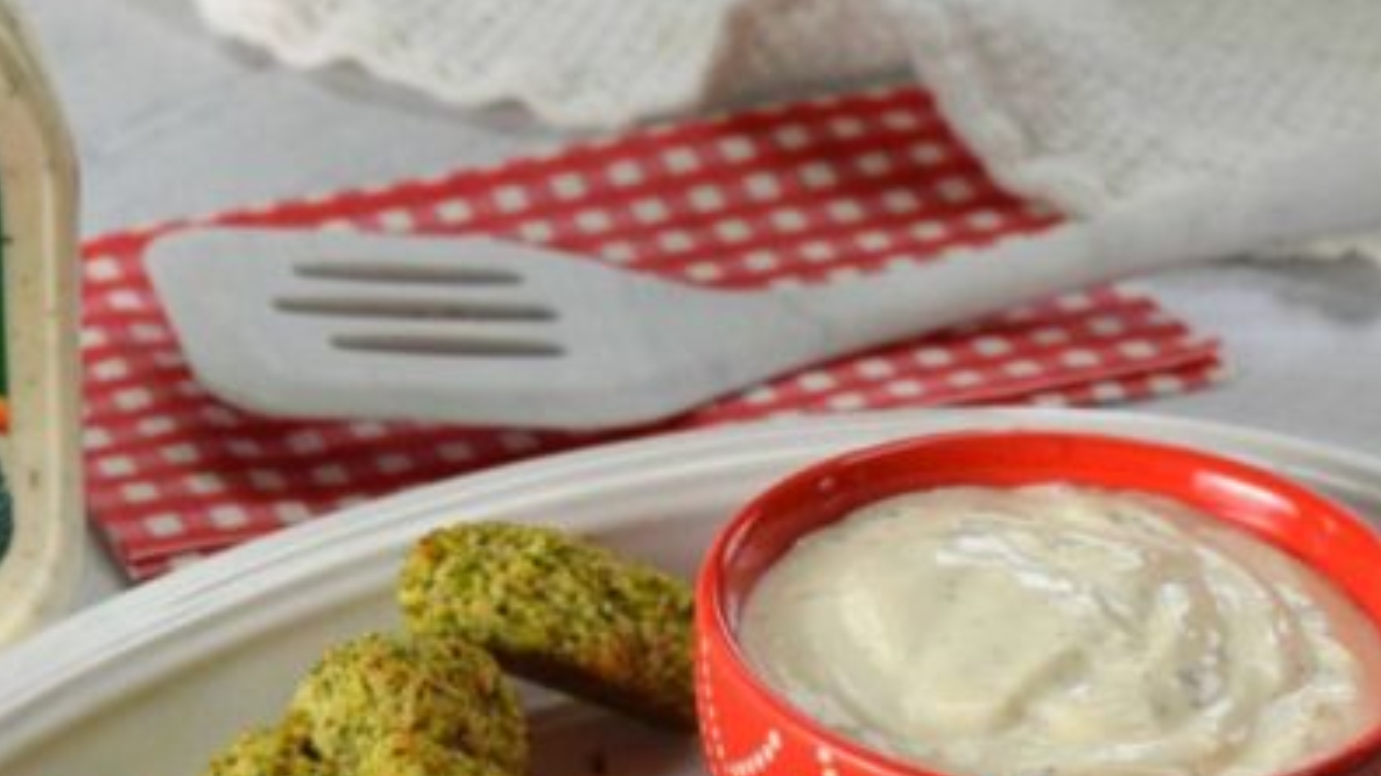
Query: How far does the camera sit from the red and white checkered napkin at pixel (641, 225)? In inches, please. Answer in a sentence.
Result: I'd estimate 35.6 inches.
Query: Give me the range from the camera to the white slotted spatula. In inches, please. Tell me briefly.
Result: Somewhere near 33.5 inches.
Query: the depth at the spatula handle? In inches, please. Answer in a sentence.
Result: The depth is 34.2 inches.
